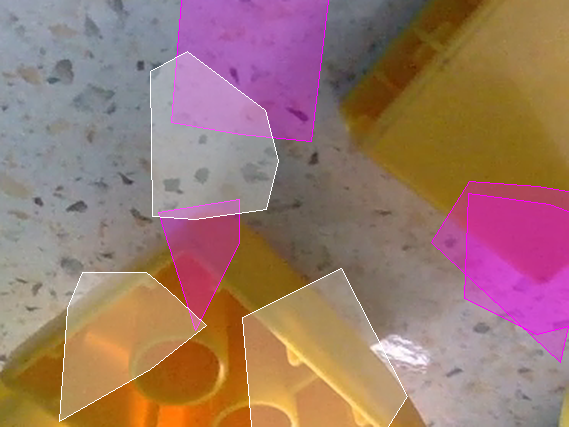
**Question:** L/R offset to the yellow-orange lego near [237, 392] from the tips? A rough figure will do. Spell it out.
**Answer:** left one centimetre

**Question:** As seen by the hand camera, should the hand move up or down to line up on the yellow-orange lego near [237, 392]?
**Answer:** up

